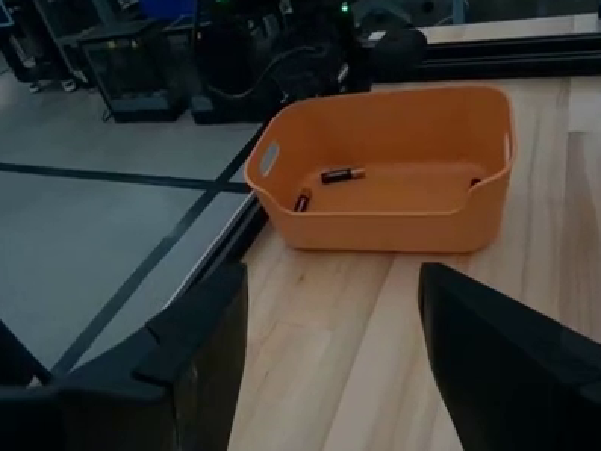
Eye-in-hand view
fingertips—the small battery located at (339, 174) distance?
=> about 37.6 centimetres
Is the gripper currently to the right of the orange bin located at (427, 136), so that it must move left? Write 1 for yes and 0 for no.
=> 0
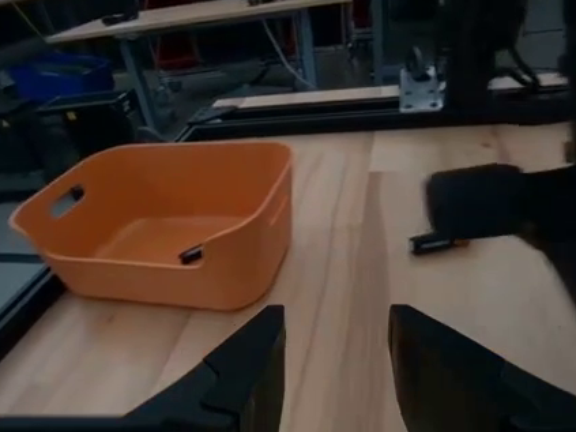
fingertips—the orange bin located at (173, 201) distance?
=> about 35.4 centimetres
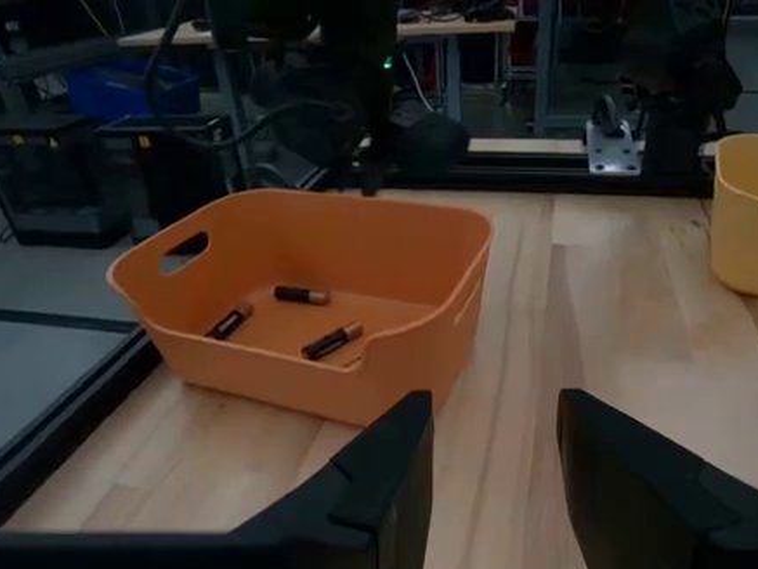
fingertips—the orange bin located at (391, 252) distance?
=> about 28.2 centimetres
